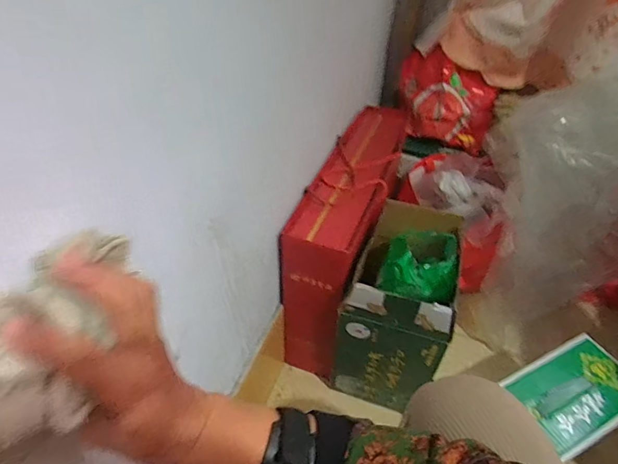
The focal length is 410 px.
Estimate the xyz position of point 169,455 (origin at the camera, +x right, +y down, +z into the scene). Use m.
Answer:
(-0.091, 0.145, 0.267)

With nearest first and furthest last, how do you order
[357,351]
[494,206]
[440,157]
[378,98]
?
[357,351], [494,206], [440,157], [378,98]

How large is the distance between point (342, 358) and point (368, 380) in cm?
6.6

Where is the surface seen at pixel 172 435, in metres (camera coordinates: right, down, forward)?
(-0.088, 0.132, 0.265)

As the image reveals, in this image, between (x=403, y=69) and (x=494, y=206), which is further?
(x=403, y=69)

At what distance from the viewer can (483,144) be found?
100.3cm

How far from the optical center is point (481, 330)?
3.076 ft

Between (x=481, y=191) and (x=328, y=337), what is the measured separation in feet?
1.483

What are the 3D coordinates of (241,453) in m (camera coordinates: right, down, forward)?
(-0.047, 0.153, 0.284)

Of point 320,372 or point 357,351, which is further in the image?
point 320,372

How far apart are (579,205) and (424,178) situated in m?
0.295

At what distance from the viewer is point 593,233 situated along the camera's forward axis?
2.592 feet

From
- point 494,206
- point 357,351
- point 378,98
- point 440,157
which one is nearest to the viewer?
point 357,351

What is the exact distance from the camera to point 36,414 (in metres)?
0.216

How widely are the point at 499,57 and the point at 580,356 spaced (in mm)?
633

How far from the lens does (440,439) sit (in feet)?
1.010

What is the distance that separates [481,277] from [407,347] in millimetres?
308

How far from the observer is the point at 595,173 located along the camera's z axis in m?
0.709

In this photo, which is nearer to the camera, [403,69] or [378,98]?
[403,69]

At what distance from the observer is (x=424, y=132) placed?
3.607 feet

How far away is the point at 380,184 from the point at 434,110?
427 mm

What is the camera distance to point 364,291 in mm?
607

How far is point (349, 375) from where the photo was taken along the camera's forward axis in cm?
77.0
